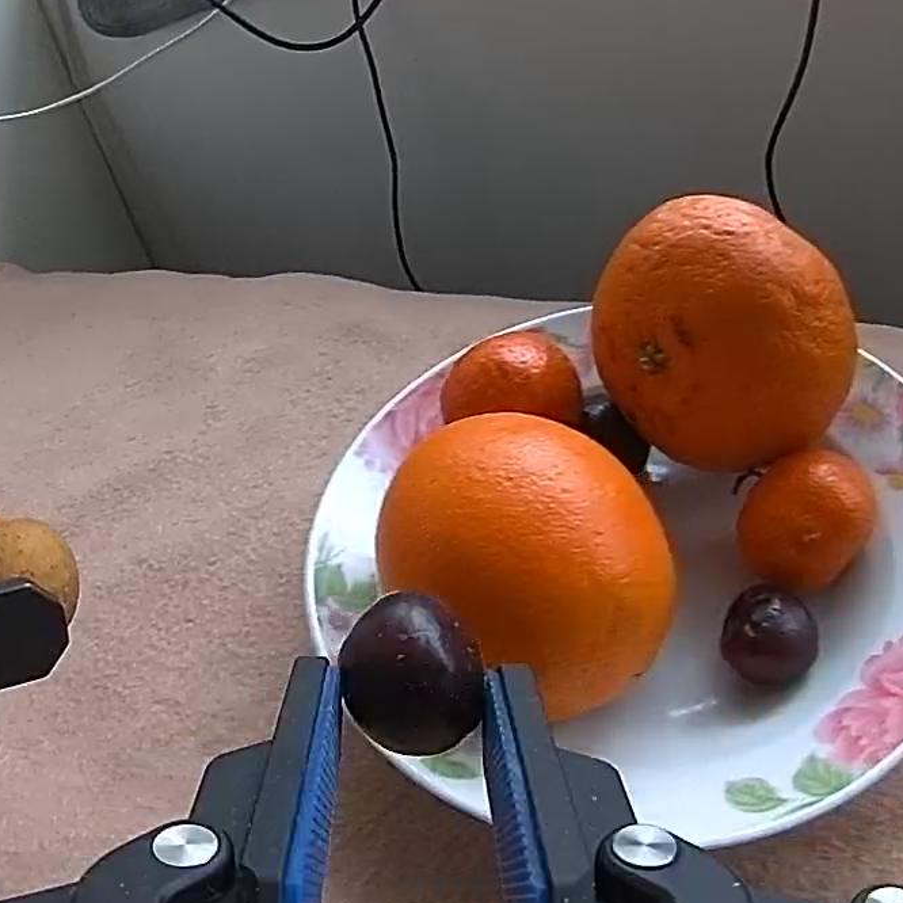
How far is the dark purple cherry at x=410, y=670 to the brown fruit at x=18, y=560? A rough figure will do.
3 in
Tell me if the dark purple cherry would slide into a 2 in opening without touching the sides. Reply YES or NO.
YES
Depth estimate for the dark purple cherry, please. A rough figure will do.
5 in
